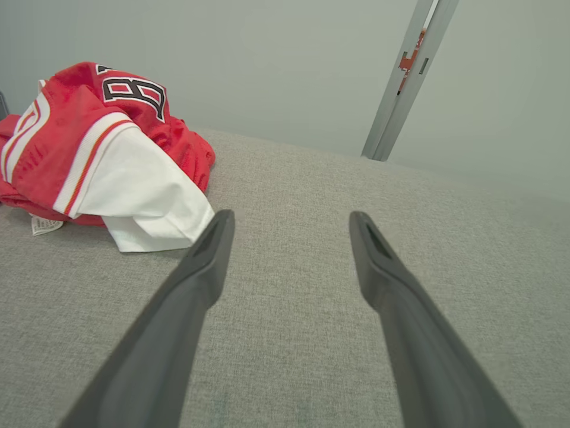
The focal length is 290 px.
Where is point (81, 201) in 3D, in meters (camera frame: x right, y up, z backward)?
(-0.151, 0.010, -0.209)

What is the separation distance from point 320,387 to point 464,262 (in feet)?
0.66

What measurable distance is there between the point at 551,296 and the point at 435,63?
0.56 m

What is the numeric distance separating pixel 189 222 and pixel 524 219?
439mm

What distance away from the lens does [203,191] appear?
0.949 ft

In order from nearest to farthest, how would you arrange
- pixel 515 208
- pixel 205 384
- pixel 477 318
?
pixel 205 384 → pixel 477 318 → pixel 515 208

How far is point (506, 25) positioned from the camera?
58.0 cm

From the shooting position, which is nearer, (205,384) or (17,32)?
(205,384)

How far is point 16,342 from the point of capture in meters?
0.17

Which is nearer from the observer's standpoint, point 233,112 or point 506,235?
point 506,235

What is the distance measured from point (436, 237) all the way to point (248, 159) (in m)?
0.24

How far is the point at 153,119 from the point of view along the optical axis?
25.5 centimetres

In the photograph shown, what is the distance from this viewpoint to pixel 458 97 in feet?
2.22

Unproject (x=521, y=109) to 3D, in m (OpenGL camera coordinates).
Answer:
(0.581, 0.256, -0.685)

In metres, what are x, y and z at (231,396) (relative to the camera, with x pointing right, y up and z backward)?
(-0.031, -0.108, -0.172)

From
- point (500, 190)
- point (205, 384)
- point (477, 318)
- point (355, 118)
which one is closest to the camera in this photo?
point (205, 384)

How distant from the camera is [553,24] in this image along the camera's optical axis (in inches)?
22.48

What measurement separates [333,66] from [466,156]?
0.44m

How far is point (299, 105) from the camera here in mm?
707

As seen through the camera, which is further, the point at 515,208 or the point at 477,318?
the point at 515,208

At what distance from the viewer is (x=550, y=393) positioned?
20.7 centimetres

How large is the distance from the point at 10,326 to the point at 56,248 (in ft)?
0.22

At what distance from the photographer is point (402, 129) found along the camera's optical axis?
73.3cm
